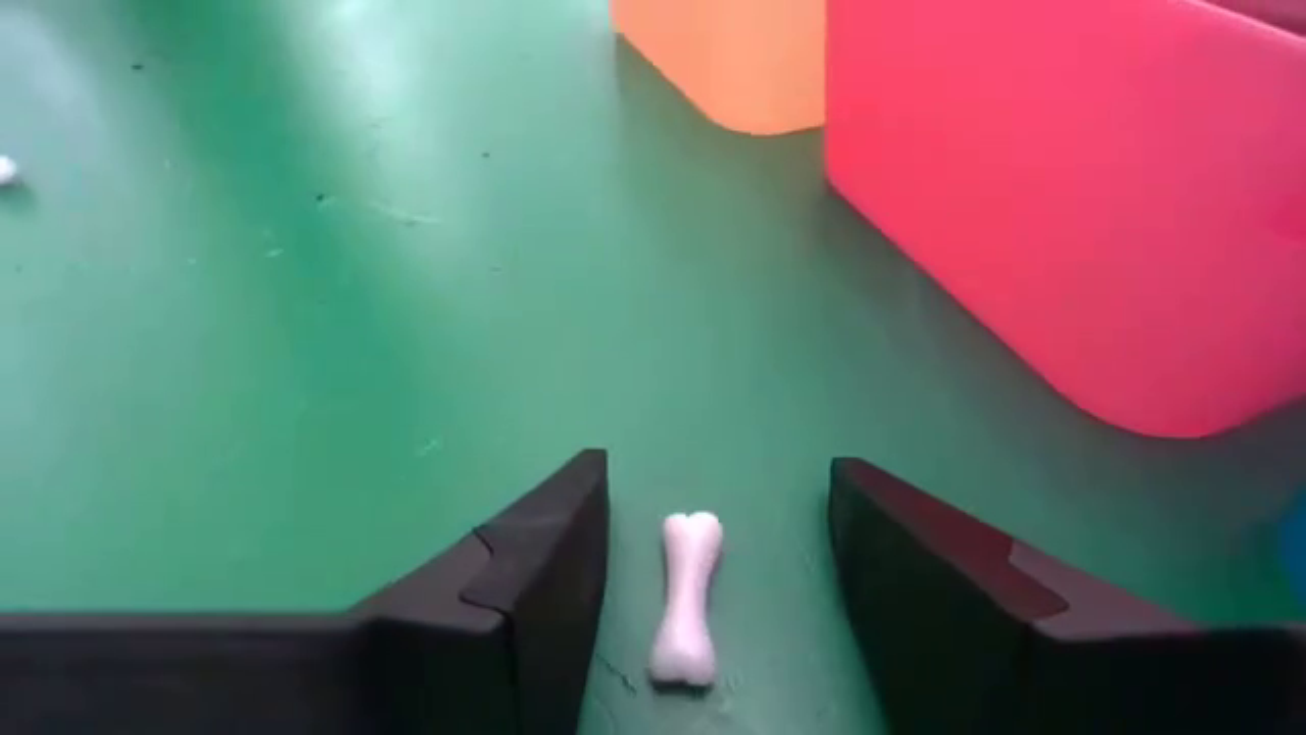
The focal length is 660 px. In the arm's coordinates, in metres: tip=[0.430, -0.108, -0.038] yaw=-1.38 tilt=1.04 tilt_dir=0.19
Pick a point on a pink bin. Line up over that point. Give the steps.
Pink bin: at (1082, 205)
Going straight down, the gripper lands at: (721, 494)
Gap right in the picture ≈ 0.056 m
Gap up in the picture ≈ 0.030 m
Picture right, in the arm's axes = (cos(yaw), sin(yaw)) = (cos(-1.38), sin(-1.38)) = (0.190, -0.982)
Picture up, in the arm's axes = (-sin(yaw), cos(yaw)) = (0.982, 0.190)
Move = gap right · picture right + gap up · picture up = 0.056 · (0.190, -0.982) + 0.030 · (0.982, 0.190) = (0.040, -0.049) m
New position = tip + move = (0.430, -0.108) + (0.040, -0.049) = (0.470, -0.157) m
Distance to move = √(0.040² + (-0.049)²) = 0.063 m
Lined up already (within 0.02 m)? 0.063 ≥ 0.02, so no
